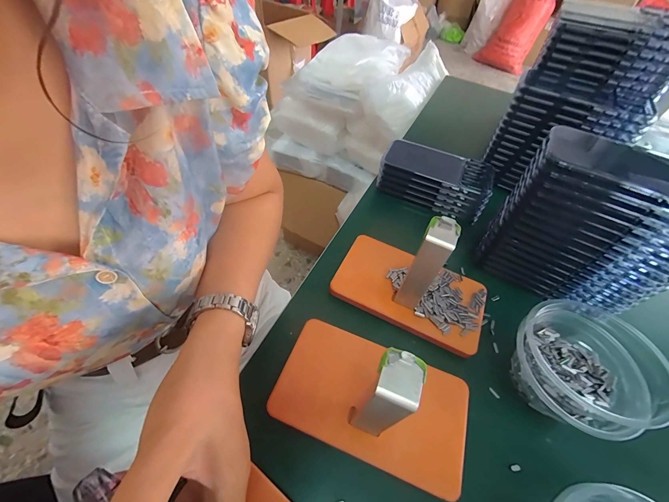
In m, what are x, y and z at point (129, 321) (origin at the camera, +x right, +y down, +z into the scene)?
(-0.159, 0.055, 0.226)

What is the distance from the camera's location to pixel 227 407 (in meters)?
0.180

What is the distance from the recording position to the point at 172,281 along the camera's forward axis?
229mm

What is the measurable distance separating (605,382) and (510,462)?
118mm

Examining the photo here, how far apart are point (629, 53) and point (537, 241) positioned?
0.290 meters

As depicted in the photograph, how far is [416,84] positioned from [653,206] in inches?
23.36

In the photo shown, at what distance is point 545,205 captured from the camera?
0.946 feet

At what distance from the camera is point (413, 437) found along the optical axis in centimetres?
25.0

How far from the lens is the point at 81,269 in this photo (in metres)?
0.178

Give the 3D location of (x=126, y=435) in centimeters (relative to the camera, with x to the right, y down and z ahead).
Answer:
(-26.6, 23.6, 37.2)

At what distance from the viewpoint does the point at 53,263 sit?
172mm

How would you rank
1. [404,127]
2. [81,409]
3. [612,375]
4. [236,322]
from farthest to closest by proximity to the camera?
[404,127] → [81,409] → [612,375] → [236,322]

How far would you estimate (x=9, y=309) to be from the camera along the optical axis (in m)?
0.167

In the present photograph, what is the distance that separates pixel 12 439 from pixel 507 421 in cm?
117.6

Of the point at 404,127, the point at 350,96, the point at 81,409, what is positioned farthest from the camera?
the point at 350,96

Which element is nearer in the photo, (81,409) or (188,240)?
(188,240)

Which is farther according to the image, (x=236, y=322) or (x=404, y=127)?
(x=404, y=127)

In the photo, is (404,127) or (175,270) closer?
(175,270)

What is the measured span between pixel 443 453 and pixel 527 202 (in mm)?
252

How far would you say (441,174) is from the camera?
44.4 centimetres

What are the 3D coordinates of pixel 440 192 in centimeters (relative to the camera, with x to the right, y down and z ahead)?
(15.4, -8.4, 42.2)

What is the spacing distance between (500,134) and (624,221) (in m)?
0.233

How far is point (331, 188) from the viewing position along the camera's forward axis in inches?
37.01
